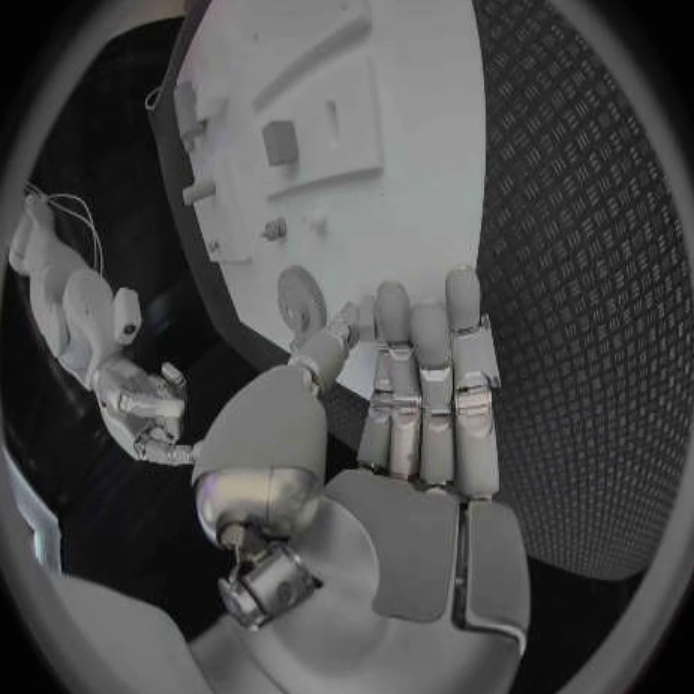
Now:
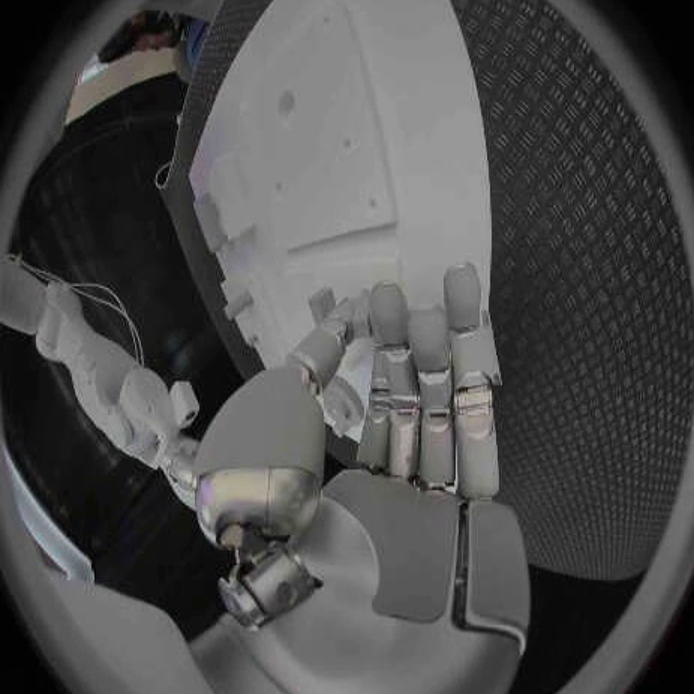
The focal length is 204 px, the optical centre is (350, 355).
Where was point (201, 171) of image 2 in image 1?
[187, 67]
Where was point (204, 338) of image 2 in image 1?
[181, 287]
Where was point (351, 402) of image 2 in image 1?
[309, 295]
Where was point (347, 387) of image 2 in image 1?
[305, 276]
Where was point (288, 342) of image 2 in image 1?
[248, 237]
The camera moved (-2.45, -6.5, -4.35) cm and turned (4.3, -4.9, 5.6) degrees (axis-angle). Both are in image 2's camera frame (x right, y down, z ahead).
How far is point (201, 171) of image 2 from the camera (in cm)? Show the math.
In image 1: (187, 67)
Lens distortion: too large to triangulate
Estimated depth ≈ 19.2 cm
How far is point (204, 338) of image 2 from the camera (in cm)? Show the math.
In image 1: (181, 287)
Lens distortion: too large to triangulate
Estimated depth ≈ 105.1 cm
